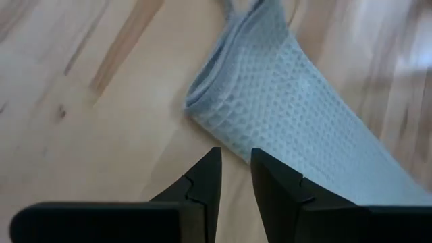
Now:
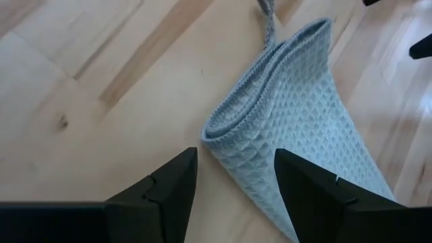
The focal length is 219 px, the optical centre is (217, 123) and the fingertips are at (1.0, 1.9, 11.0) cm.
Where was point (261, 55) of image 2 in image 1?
[225, 28]
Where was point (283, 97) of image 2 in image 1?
[249, 62]
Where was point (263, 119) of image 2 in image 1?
[231, 80]
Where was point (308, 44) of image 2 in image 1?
[263, 11]
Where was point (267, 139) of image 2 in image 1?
[240, 98]
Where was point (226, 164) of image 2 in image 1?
[208, 127]
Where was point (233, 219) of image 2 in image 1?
[227, 180]
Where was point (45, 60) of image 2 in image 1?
[36, 62]
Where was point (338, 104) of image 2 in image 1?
[307, 63]
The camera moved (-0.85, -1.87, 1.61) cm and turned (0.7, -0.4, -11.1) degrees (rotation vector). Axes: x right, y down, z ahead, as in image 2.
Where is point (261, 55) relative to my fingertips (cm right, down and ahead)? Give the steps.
In image 1: (225, 28)
Lens distortion: small
Corrected for the turn = (225, 28) rotated by (-0.7, 0.4, 11.1) degrees = (244, 35)
Shift in y = 35 − 55 = -20 px
Pixels from centre = 35 − 123 = -88 px
Depth = (focal length × move down − pixels from centre × move ahead) ÷ shift = (219 × (-1.87) − (-88) × 1.61) ÷ (-20) = (-409.53 − (-141.68)) ÷ (-20) = -267.85 ÷ (-20) = 13.4 cm
Right of the camera = (x − centre x) × depth ÷ focal length = (261 − 217) × 13.4 ÷ 219 = 2.7 cm
Down from the camera = (y − centre y) × depth ÷ focal length = (55 − 123) × 13.4 ÷ 219 = -4.2 cm
Offset = (right, down, depth) − fingertips = (2.7, -4.2, 13.4) − (1.0, 1.9, 11.0) = (1.7, -6.1, 2.4) cm
Between the fingers? no
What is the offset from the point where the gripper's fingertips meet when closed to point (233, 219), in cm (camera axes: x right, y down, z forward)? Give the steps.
In image 1: (227, 180)
Lens distortion: small
Corrected for the turn = (227, 180) rotated by (-0.7, 0.4, 11.1) degrees = (217, 184)
Shift in y = 184 − 219 = -35 px
Pixels from centre = 184 − 123 = 61 px
Depth = (focal length × move down − pixels from centre × move ahead) ÷ shift = (219 × (-1.87) − 61 × 1.61) ÷ (-35) = (-409.53 − 98.21) ÷ (-35) = -507.74 ÷ (-35) = 14.5 cm
Right of the camera = (x − centre x) × depth ÷ focal length = (233 − 217) × 14.5 ÷ 219 = 1.1 cm
Down from the camera = (y − centre y) × depth ÷ focal length = (219 − 123) × 14.5 ÷ 219 = 6.4 cm
Offset = (right, down, depth) − fingertips = (1.1, 6.4, 14.5) − (1.0, 1.9, 11.0) = (0.1, 4.5, 3.5) cm
Between the fingers? no
